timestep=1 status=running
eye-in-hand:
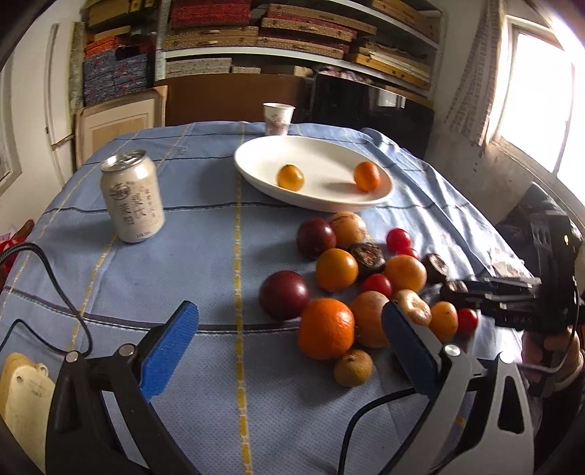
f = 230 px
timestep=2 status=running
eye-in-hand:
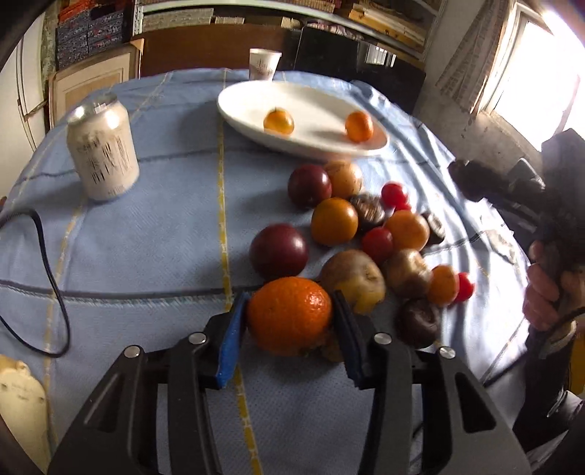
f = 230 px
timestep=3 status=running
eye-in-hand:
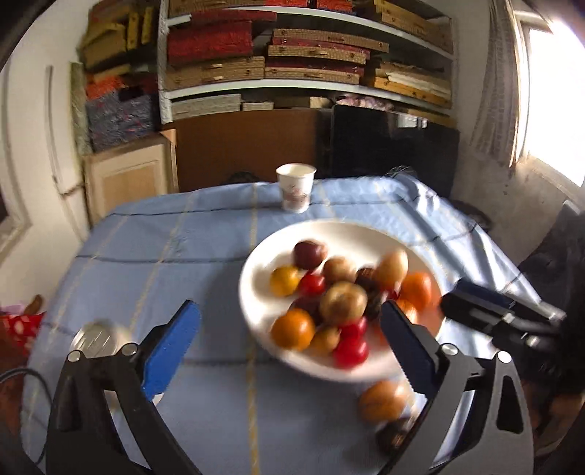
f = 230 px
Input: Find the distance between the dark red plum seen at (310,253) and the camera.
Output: Close to 10.3in.
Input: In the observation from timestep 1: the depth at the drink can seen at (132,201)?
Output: Around 7.0in.
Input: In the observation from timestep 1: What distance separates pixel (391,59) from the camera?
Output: It's about 39.7in away.
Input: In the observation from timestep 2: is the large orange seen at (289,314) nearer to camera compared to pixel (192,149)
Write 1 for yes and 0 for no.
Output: 1
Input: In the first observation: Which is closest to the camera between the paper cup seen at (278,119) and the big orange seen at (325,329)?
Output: The big orange, by the look of it.
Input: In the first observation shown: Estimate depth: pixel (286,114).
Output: About 18.8in.
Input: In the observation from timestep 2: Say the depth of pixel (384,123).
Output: About 16.3in.
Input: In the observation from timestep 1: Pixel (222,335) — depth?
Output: 6.2in or so.
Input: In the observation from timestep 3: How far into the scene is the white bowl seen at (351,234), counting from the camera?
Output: Around 13.8in.
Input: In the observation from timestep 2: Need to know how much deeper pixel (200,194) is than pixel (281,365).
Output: 2.7in, approximately.
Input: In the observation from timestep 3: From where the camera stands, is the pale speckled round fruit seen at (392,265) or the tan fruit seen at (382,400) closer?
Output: The tan fruit.
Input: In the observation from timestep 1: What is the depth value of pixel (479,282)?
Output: 7.5in.
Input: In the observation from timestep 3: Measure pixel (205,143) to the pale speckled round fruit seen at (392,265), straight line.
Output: It comes to 45.5in.
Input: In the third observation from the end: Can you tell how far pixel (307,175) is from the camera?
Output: Somewhere near 14.2in.
